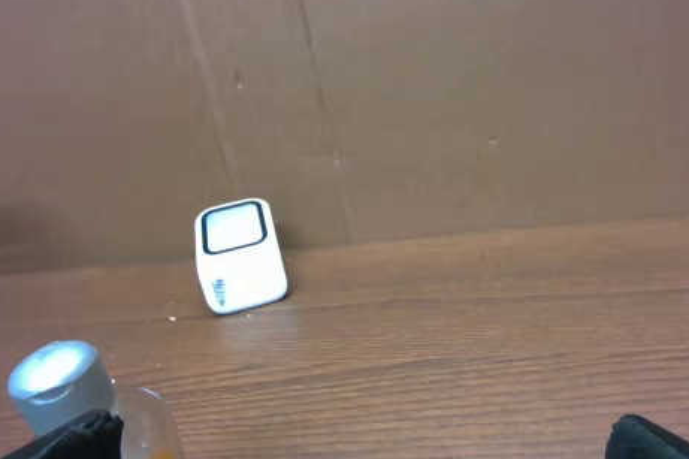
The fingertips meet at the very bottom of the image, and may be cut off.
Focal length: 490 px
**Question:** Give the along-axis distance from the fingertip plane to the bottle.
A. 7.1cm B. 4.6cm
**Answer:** A

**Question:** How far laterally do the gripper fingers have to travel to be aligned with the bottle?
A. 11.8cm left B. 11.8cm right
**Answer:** A

